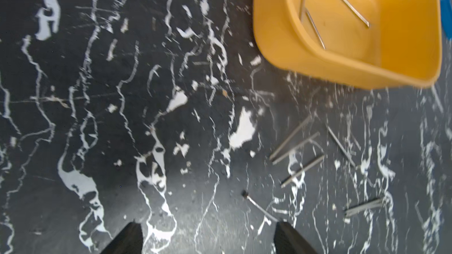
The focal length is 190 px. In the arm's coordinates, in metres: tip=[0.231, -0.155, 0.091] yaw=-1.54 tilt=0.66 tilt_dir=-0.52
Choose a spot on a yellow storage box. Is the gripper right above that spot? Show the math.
Yellow storage box: at (391, 53)
Where the gripper would land: (176, 192)
Offset right in the image ≈ 0.298 m
Offset up in the image ≈ 0.156 m
Image right, in the arm's axes = (cos(yaw), sin(yaw)) = (cos(-1.54), sin(-1.54)) = (0.031, -1.000)
Image up, in the arm's axes = (-sin(yaw), cos(yaw)) = (1.000, 0.031)
Move = offset right × image right + offset up × image up = 0.298 × (0.031, -1.000) + 0.156 × (1.000, 0.031) = (0.165, -0.293) m
New position = tip + move = (0.231, -0.155) + (0.165, -0.293) = (0.396, -0.448) m
Length of the move = √(0.165² + (-0.293)²) = 0.336 m
Lined up (within 0.02 m)? 0.336 ≥ 0.02, so no
